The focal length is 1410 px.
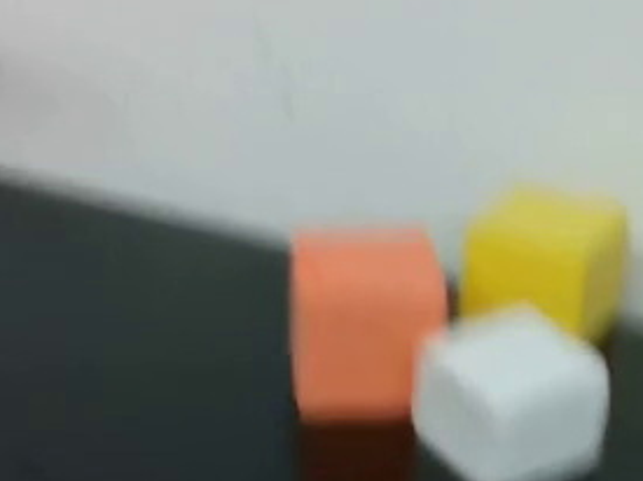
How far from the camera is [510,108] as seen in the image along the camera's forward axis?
40.7 cm

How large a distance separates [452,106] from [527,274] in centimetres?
6.5

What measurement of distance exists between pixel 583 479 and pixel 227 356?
0.108 metres

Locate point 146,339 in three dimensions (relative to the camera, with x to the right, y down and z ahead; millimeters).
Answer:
(-48, 28, 397)

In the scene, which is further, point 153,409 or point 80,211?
point 80,211

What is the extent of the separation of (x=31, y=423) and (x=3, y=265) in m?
0.095

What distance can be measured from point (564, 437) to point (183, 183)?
0.188m

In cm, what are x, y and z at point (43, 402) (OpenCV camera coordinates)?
(-7.0, 4.1, 36.5)

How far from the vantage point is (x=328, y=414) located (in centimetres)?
36.1

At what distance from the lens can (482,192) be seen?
423mm

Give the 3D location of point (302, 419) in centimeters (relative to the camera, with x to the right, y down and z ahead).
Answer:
(-0.5, 4.5, 35.9)

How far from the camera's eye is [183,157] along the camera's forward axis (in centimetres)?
47.2

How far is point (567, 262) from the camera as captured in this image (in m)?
0.369

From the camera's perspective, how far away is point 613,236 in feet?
1.281

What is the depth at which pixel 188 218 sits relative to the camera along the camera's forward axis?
1.568ft

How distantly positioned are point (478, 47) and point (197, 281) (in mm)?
109

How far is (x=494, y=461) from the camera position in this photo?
1.069 feet

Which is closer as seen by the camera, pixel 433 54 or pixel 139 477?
pixel 139 477

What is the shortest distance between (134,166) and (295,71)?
75mm

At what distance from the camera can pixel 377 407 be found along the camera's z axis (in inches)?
14.19

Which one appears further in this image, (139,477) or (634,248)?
(634,248)
